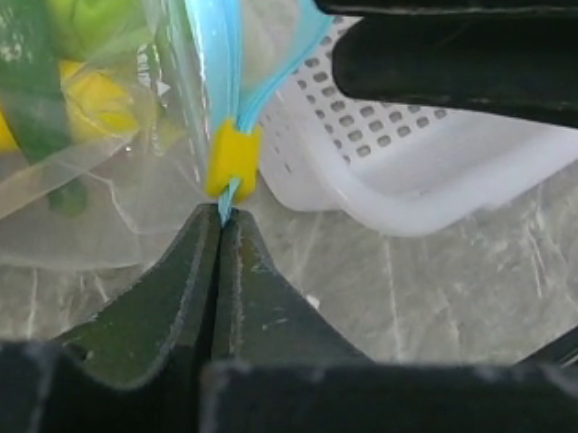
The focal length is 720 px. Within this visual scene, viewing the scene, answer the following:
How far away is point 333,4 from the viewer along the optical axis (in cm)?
10.6

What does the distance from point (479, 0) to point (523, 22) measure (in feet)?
0.159

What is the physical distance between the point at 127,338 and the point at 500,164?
0.781 ft

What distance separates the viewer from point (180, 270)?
10.7cm

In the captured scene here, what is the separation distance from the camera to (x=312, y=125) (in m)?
0.258

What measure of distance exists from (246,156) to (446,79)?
43mm

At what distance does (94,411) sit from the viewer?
0.044 metres

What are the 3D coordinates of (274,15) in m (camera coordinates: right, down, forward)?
(-0.008, -0.112, 0.390)

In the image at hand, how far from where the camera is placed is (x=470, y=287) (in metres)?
0.401

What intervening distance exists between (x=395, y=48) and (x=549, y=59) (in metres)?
0.031

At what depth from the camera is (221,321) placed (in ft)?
0.299

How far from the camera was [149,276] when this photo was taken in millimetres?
105

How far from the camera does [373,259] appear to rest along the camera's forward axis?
0.380 metres

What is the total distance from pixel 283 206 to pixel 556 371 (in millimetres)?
332

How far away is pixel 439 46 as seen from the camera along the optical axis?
0.478 ft

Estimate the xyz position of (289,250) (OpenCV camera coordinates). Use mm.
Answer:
(0, 16, 360)

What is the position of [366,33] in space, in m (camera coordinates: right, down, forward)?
(0.016, -0.038, 0.148)

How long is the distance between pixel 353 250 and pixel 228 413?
34.5 centimetres
